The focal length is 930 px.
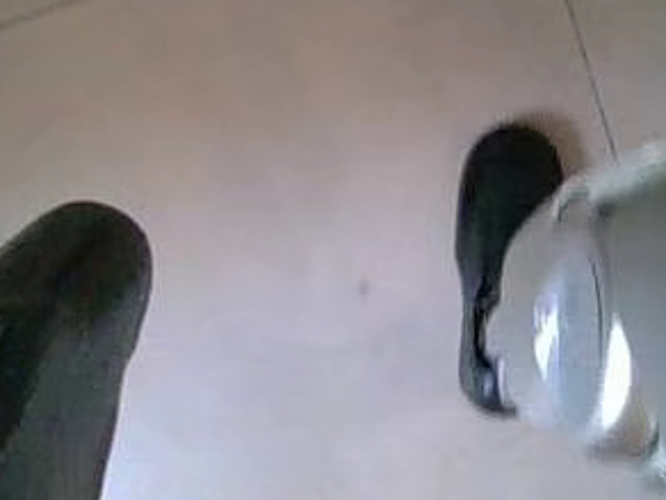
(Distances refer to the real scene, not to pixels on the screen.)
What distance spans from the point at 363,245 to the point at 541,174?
5.12 inches

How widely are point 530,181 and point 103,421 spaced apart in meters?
0.55

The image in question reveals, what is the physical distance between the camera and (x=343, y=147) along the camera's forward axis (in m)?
0.64

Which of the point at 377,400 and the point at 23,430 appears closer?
the point at 23,430

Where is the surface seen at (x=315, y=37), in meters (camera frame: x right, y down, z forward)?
(-0.012, -0.145, 0.630)

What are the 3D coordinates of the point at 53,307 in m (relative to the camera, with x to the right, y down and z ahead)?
(-0.023, 0.005, 0.078)

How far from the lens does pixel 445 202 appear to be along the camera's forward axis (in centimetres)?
63.6

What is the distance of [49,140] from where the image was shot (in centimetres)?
65.2

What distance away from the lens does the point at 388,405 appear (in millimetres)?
656

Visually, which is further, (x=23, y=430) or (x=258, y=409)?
(x=258, y=409)

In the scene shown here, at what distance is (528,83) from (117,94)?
28.3 cm

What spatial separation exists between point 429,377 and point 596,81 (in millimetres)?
234

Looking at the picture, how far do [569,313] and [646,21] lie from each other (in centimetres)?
37.6

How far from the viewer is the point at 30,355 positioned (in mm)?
72

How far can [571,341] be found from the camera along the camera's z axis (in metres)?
0.30

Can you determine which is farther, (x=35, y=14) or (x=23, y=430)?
(x=35, y=14)

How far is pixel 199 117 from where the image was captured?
25.27 inches

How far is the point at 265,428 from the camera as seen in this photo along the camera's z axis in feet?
2.18

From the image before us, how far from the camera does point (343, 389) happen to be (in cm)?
65.7

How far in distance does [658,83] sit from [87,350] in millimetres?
598

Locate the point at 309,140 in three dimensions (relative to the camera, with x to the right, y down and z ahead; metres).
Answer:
(-0.017, -0.075, 0.638)
